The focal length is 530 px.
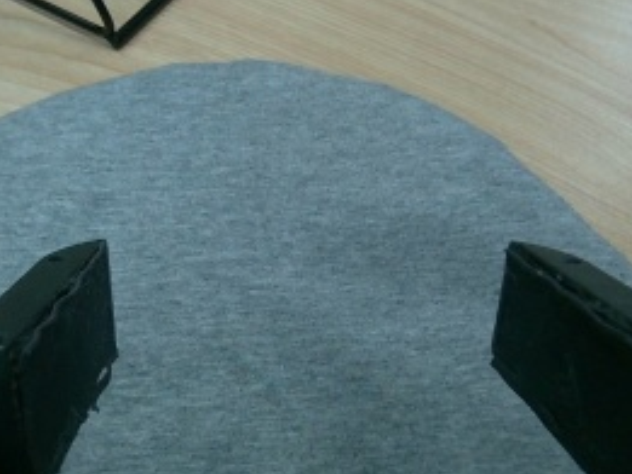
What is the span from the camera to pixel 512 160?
0.169 metres

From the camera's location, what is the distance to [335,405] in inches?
5.17

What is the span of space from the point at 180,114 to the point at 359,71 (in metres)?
0.069

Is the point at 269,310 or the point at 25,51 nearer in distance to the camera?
the point at 269,310

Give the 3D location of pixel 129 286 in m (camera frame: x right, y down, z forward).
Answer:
(-0.050, 0.013, 0.136)

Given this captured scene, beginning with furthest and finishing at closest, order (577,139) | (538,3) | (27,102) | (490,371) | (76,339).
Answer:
(538,3) → (577,139) → (27,102) → (490,371) → (76,339)

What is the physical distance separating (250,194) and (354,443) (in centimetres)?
7.4

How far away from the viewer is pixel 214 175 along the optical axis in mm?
156

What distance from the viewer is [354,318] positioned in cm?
14.3

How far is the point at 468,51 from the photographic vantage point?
8.18 inches

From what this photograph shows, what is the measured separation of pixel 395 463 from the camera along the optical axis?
127 millimetres

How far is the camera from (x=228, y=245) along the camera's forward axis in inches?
5.78

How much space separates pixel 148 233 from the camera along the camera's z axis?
14.4 centimetres

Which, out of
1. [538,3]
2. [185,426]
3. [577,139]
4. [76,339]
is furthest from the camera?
[538,3]

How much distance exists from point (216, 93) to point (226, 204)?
4.2 cm

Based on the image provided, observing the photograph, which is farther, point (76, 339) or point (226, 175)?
point (226, 175)

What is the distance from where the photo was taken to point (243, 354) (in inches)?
5.25

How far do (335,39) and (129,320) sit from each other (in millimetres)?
130

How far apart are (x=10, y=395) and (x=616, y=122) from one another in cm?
21.1

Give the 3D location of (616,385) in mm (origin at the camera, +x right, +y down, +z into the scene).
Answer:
(39, 20, 74)

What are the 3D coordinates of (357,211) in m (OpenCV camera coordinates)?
(0.012, -0.007, 0.157)

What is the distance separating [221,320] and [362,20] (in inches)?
5.31

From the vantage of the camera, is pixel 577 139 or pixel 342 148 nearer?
pixel 342 148
